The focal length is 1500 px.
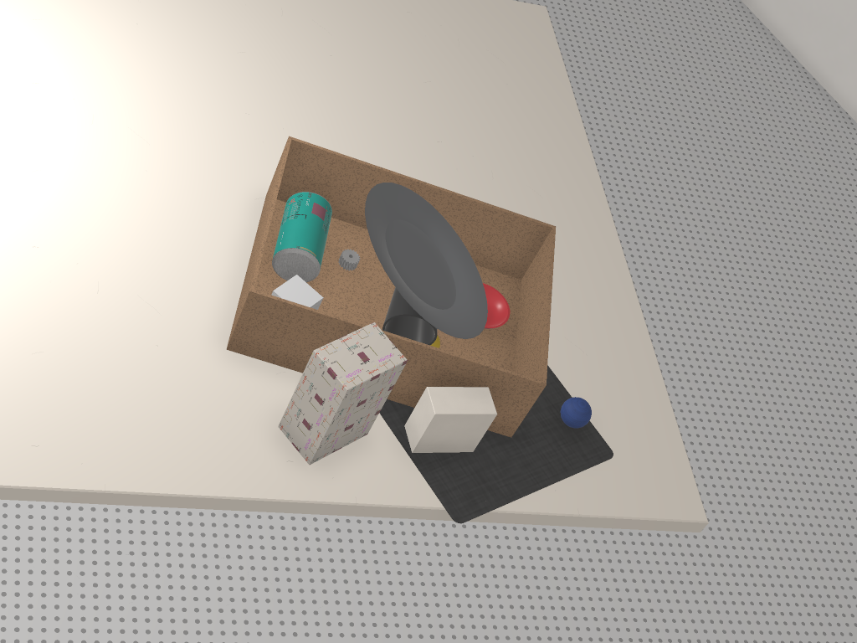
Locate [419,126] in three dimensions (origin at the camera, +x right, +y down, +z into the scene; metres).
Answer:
(-0.014, -0.309, 2.370)

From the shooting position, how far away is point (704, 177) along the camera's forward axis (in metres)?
3.752

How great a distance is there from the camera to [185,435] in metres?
1.844

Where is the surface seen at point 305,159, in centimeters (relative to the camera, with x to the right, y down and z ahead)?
(-17.1, -22.6, 209.1)

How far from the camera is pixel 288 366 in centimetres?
196.2

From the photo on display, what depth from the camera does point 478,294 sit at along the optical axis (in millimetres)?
2077

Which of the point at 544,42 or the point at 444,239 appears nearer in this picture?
the point at 444,239

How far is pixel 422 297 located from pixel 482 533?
95.3 centimetres

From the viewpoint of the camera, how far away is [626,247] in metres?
3.480

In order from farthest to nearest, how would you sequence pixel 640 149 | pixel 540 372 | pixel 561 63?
pixel 640 149 > pixel 561 63 > pixel 540 372

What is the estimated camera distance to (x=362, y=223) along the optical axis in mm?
2169

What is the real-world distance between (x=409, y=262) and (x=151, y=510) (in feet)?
2.823

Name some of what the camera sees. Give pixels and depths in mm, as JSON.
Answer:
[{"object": "box", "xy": [341, 392], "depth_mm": 1775}, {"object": "ball", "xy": [576, 412], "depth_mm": 2042}]

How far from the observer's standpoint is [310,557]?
104.38 inches

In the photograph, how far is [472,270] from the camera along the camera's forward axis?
210.0cm

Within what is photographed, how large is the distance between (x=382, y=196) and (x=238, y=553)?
86.8cm

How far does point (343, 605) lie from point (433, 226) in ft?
2.731

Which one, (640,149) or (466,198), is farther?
(640,149)
